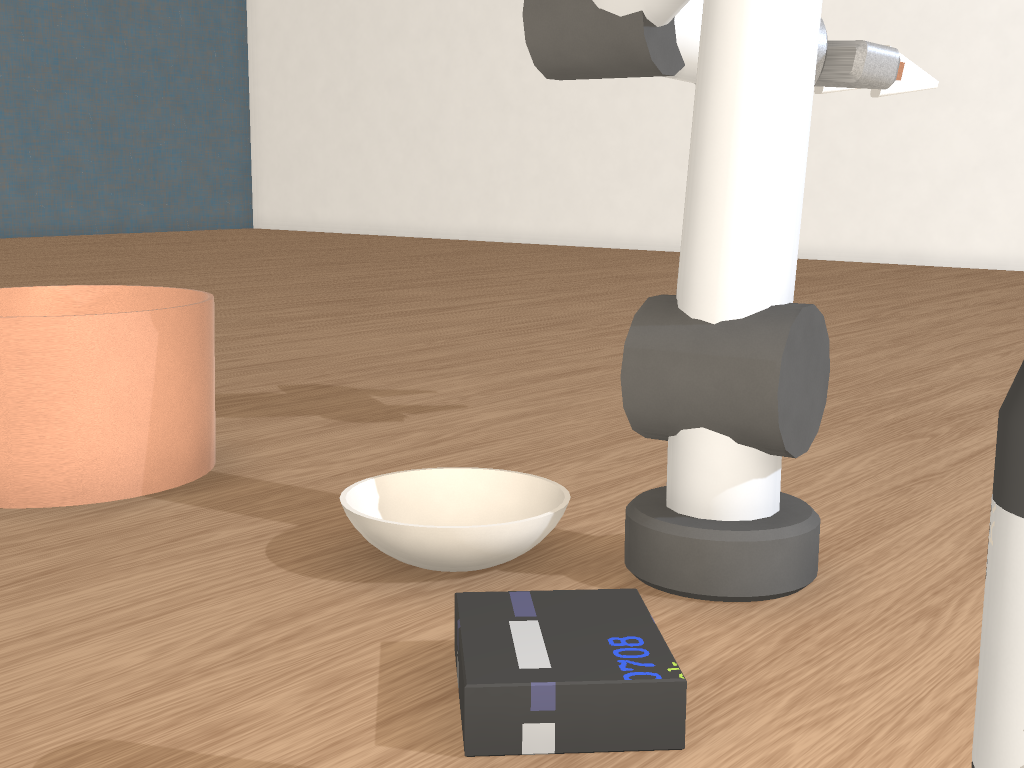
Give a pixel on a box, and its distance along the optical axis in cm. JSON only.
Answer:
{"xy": [565, 674], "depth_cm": 42.7}

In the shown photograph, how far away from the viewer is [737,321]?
1.876 feet

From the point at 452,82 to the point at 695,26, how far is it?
282.5cm

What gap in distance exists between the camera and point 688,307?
587mm

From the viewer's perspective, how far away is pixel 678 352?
22.76 inches

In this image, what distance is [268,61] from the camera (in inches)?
156.03

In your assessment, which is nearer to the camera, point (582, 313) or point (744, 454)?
point (744, 454)

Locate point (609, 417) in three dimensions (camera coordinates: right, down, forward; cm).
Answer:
(8.0, 2.8, 100.6)

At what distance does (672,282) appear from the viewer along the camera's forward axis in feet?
7.297

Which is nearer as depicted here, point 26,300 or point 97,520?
point 97,520

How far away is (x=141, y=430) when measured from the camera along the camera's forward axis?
2.459 feet

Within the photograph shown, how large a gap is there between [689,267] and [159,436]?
0.362 m

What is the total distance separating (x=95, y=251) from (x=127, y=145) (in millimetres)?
897

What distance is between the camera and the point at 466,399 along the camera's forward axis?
1.081 meters

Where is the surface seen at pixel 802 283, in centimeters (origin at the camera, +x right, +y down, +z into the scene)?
(52.9, -18.3, 222.1)

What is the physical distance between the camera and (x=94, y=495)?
738mm

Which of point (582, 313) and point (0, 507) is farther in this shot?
point (582, 313)

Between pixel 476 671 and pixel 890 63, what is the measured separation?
497 millimetres
